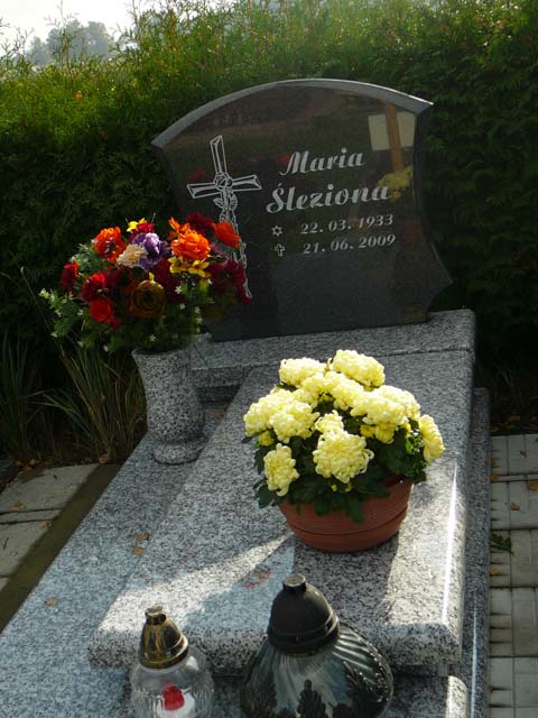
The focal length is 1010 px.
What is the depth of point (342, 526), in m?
1.885
